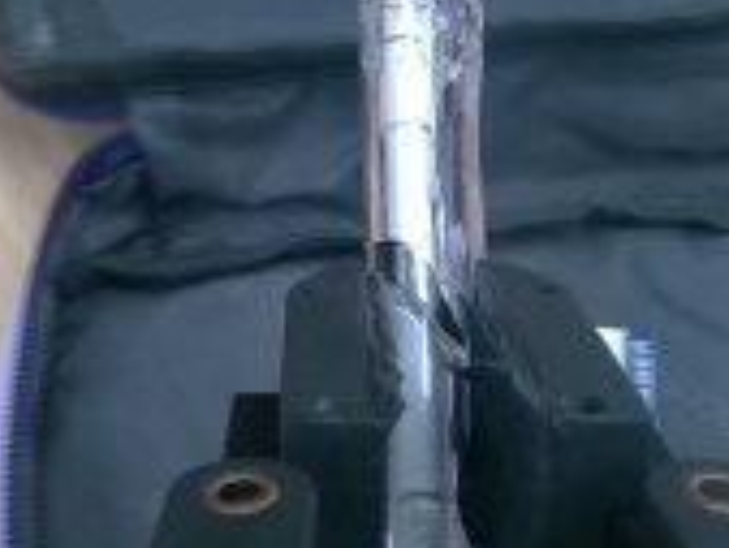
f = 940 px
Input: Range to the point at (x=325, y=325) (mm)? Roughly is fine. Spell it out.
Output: ninety-two millimetres
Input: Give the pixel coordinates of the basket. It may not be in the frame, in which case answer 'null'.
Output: null
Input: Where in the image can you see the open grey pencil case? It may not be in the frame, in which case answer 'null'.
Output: (x=636, y=308)
